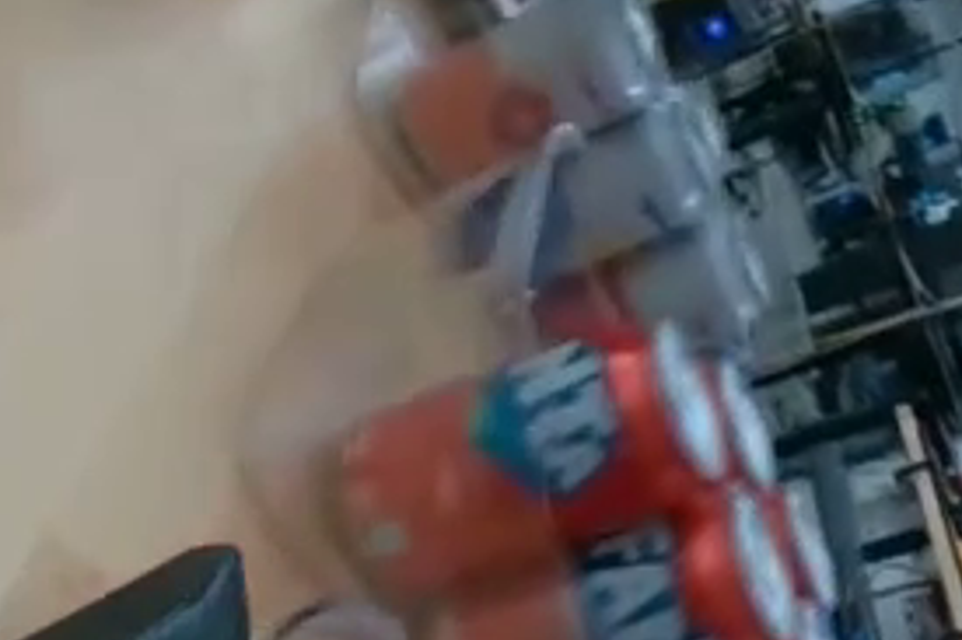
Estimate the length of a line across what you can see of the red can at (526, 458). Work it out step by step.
Actual size ≈ 6.7 cm
Endpoints: (495, 375), (562, 555)
Size in the image = √((562 − 495)² + (555 − 375)²) = 192 px
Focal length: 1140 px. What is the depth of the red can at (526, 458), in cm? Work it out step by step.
Depth = focal length × actual size ÷ size in the image = 1140 × 6.7 ÷ 192 = 39.8 cm
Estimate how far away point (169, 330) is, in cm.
34.7
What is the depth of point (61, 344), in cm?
30.1
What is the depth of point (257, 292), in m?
0.400
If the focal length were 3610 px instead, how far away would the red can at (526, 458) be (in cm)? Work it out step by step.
Depth = focal length × actual size ÷ size in the image = 3610 × 6.7 ÷ 192 = 126.0 cm
